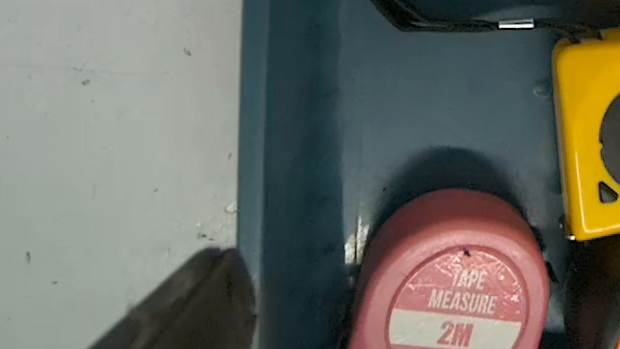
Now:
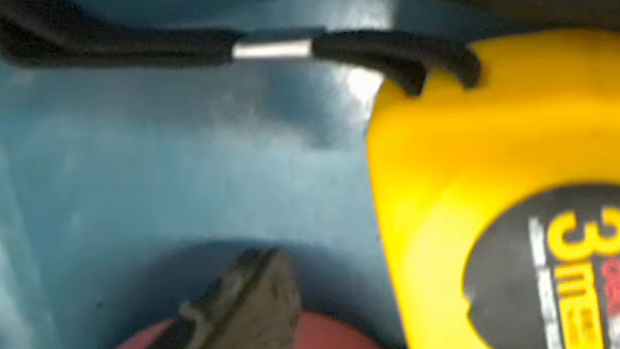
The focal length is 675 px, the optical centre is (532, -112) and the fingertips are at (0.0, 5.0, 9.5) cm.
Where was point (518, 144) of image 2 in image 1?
out of view
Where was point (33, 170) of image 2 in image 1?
[373, 96]
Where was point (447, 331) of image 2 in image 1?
[590, 162]
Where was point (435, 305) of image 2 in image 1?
[585, 147]
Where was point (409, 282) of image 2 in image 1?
[572, 134]
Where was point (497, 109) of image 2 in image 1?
[615, 45]
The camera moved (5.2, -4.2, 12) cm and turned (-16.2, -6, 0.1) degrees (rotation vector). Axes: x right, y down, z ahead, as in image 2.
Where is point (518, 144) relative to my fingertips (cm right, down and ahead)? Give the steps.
Match in image 1: out of view, so can't triangulate
Estimated depth ≈ 8.6 cm
Right of the camera ≈ -0.2 cm
Down from the camera ≈ 3.1 cm
Offset = (right, down, depth) − fingertips = (-0.2, 3.1, 8.6) − (0.0, 5.0, 9.5) = (-0.2, -1.9, -0.9) cm
Would the fingertips close on that exact spot? no
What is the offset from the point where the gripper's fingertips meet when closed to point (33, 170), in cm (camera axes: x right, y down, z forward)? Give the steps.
Match in image 1: (373, 96)
Lens distortion: small
With the camera's turn undone = (373, 96) rotated by (16.2, 6, -0.1) degrees = (452, -103)
Disparity in x = 452 − 33 = 419 px
Pixels from centre = 452 − 532 = -80 px
Depth = (focal length × move right − pixels from centre × move ahead) ÷ disparity = (675 × 5.2 − (-80) × 12) ÷ 419 = (3510 − (-960)) ÷ 419 = 4470 ÷ 419 = 10.7 cm
Right of the camera ≈ -8.0 cm
Down from the camera ≈ 4.2 cm
Offset = (right, down, depth) − fingertips = (-8.0, 4.2, 10.7) − (0.0, 5.0, 9.5) = (-8.0, -0.8, 1.2) cm
Would the fingertips close on that exact spot? no
